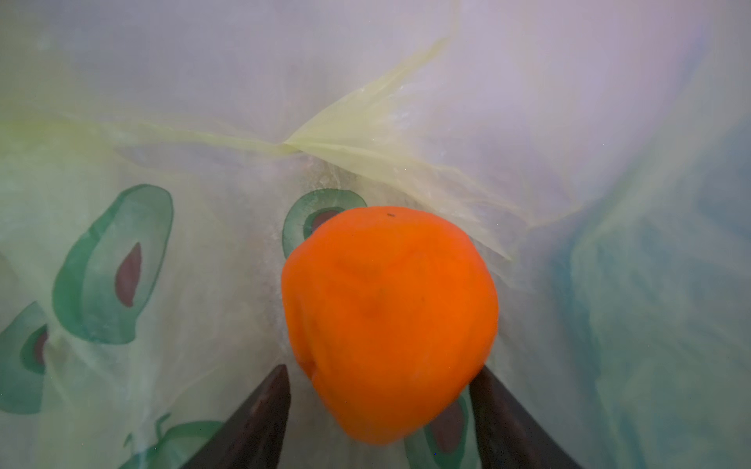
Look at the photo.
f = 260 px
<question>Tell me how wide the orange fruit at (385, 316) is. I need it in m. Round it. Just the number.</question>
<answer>0.07</answer>
